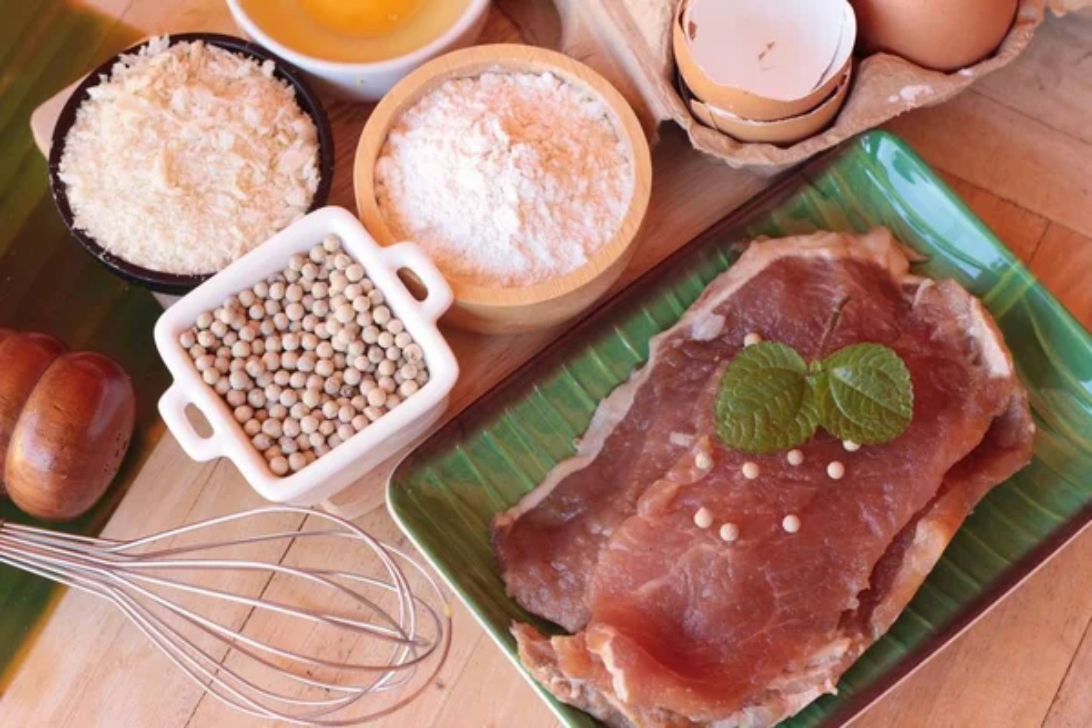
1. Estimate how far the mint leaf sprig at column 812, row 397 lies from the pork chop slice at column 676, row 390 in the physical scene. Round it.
around 4 centimetres
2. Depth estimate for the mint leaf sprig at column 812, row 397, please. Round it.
around 44 centimetres
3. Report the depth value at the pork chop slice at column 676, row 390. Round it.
around 46 centimetres
